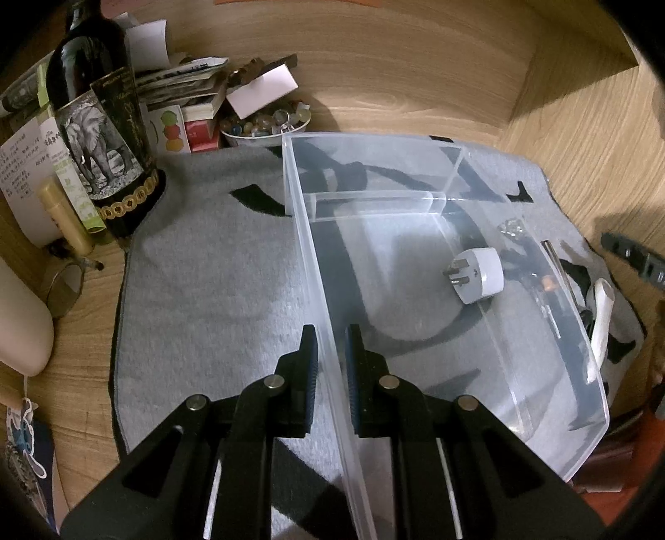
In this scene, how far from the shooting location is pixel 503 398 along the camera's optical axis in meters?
0.142

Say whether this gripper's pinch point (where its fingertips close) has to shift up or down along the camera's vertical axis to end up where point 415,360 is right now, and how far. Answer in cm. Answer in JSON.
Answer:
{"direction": "down", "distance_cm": 2.7}

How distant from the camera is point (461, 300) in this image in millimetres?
188

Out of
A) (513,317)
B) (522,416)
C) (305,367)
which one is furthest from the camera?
(513,317)

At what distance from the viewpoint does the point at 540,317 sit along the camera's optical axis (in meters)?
0.185

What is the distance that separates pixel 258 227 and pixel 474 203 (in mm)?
186

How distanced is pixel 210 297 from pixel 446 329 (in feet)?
0.566

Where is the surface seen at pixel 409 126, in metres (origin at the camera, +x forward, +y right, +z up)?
(0.365, 0.127, 0.236)

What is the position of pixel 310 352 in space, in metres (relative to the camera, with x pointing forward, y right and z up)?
(0.092, -0.008, -0.031)

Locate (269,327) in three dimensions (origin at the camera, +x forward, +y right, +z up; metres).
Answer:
(0.161, -0.042, -0.038)

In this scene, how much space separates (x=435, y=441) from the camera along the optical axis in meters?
0.050

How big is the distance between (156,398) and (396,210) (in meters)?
0.250

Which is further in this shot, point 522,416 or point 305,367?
point 522,416

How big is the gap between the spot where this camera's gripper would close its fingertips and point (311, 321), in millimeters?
38

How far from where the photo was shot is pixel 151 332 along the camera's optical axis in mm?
146

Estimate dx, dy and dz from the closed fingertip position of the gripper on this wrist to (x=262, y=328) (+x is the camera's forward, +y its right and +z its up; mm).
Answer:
(29, -46, -4)

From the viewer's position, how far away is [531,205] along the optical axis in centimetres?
29.3

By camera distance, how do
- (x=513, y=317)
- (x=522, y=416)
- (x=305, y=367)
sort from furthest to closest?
(x=513, y=317), (x=522, y=416), (x=305, y=367)

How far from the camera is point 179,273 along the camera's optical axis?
0.569ft

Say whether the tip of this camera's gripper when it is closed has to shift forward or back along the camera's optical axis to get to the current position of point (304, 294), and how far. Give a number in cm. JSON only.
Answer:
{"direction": "forward", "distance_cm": 4.7}

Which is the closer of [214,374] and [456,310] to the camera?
[214,374]

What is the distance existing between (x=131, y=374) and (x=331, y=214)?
0.208m

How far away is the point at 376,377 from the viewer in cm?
8.1

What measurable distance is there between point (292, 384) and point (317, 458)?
81 mm

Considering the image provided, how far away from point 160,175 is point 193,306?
0.126 m

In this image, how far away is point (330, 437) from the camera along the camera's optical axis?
124 mm

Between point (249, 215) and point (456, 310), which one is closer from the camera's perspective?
point (456, 310)
